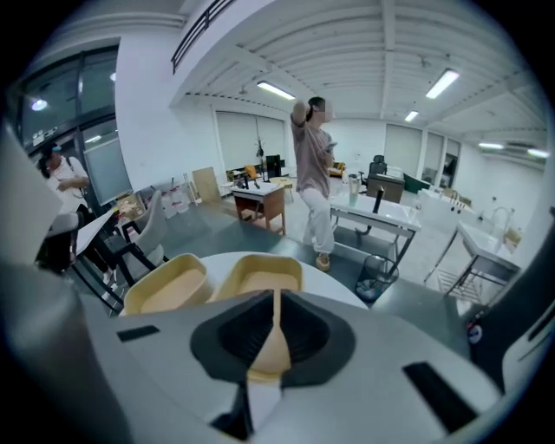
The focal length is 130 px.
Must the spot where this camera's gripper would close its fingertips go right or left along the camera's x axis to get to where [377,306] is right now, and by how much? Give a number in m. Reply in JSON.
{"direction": "right", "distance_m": 0.708}

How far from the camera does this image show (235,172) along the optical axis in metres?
3.734

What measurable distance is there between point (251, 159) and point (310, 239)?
3.948 m

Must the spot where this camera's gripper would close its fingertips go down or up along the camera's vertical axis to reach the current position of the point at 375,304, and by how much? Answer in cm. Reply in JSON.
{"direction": "down", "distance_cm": 51.7}

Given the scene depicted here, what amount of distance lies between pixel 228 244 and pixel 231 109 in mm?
4002

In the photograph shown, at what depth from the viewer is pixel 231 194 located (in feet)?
13.043

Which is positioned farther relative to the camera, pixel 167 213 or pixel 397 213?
pixel 167 213

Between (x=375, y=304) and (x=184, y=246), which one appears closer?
(x=375, y=304)

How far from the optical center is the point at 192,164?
9.079ft

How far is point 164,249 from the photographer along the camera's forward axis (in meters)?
1.401

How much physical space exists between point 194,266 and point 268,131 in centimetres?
565.4

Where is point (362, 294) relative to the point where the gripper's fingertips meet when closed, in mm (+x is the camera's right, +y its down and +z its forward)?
(592, 430, 655)

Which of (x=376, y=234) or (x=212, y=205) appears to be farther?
(x=212, y=205)

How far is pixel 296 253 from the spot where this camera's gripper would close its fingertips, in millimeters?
1215

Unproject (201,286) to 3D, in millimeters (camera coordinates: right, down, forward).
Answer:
(-127, 102, 187)

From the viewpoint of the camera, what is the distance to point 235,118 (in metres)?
3.296

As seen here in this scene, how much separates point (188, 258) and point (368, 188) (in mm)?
3380

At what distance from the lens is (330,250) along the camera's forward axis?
1.042 m

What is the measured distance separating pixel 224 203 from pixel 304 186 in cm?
254.5

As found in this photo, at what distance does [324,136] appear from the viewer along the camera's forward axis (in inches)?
38.89

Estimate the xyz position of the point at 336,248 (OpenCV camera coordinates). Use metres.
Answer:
(0.585, 0.240, 1.271)

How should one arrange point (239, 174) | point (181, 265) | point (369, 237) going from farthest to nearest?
1. point (239, 174)
2. point (369, 237)
3. point (181, 265)

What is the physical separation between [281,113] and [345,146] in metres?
3.033

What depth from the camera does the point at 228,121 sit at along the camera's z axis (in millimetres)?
3176

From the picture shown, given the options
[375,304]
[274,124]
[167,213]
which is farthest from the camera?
[274,124]

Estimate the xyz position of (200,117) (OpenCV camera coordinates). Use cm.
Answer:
(-197.6, -272.7, 248.2)

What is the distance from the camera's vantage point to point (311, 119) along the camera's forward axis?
88.3cm
